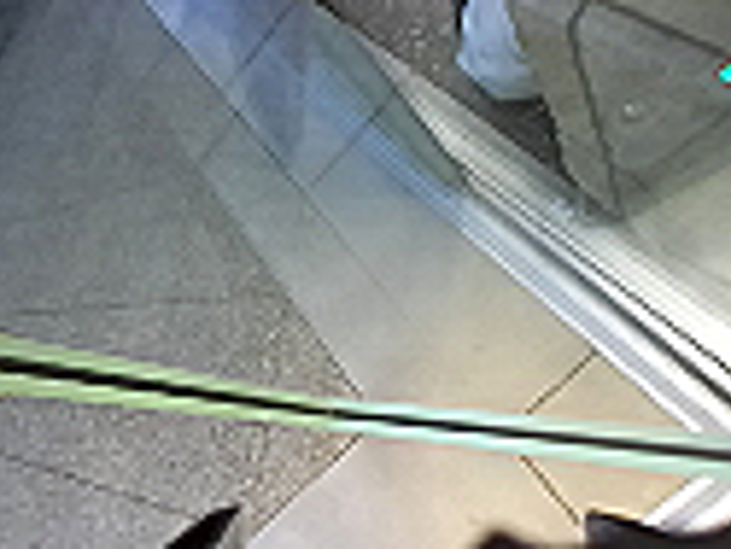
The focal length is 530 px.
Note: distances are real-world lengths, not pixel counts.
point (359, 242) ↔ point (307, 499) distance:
0.7 meters
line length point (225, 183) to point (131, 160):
0.6 meters
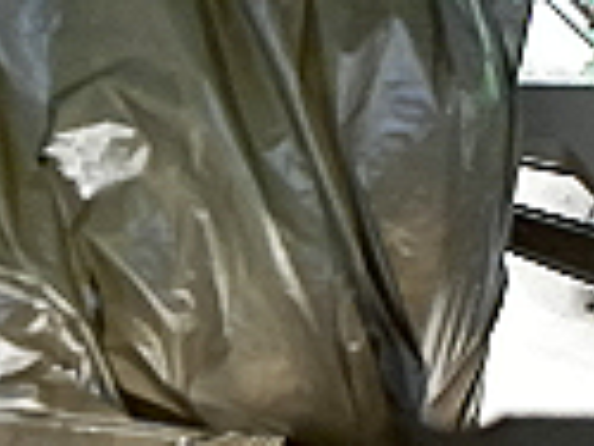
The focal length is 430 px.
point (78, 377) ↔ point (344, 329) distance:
0.1 meters
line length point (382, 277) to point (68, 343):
0.1 meters
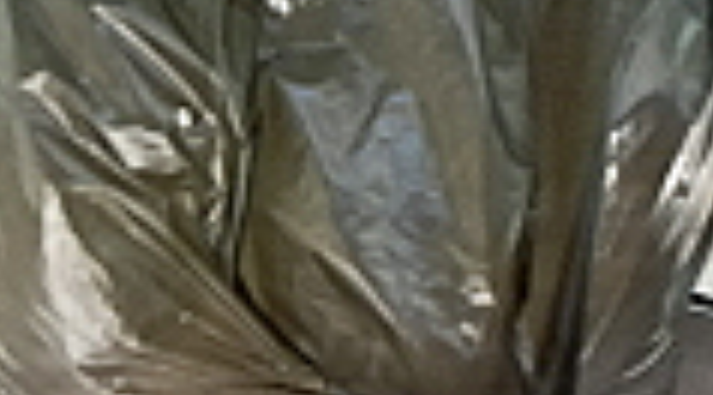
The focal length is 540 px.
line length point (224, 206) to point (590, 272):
0.1 meters
